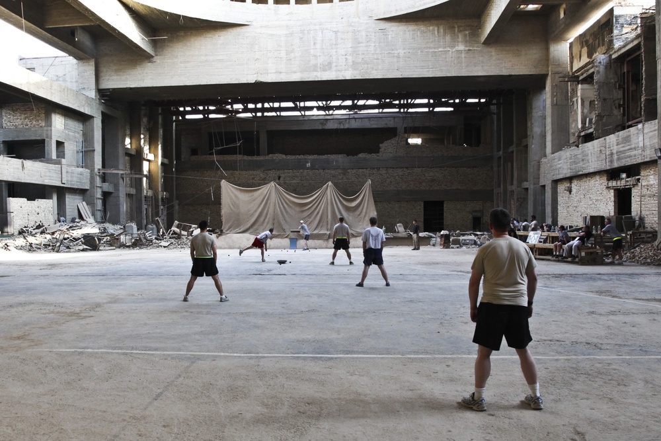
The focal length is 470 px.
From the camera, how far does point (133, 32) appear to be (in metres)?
22.1

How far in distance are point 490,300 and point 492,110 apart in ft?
107

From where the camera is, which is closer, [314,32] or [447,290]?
[447,290]

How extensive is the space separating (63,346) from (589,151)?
19.5 m

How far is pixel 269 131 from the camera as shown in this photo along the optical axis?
3606cm

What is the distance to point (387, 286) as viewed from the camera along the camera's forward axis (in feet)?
30.7

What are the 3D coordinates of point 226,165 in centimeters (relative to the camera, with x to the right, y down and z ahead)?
(-745, -393, 3391)

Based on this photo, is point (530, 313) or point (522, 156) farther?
point (522, 156)

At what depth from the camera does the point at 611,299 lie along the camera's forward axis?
774 cm

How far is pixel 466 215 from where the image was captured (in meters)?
32.9

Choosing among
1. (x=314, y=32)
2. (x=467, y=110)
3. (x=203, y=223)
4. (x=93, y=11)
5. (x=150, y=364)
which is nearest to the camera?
(x=150, y=364)

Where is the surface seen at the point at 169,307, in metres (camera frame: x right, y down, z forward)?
(-2.45, 1.33, 7.20)

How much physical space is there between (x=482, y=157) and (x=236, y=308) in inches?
1132

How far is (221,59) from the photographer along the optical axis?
23.8m

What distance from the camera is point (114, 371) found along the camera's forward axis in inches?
162

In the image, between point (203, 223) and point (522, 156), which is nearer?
point (203, 223)

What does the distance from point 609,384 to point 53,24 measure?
25629 mm

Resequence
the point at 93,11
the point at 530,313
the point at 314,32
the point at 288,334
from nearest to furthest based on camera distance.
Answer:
1. the point at 530,313
2. the point at 288,334
3. the point at 93,11
4. the point at 314,32

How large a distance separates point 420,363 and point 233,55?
2244 centimetres

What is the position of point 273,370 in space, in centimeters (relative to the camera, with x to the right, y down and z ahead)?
(-50, 131, 412)

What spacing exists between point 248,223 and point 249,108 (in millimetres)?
11034

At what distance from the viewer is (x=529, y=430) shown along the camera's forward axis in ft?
9.54

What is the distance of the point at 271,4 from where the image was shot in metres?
24.4
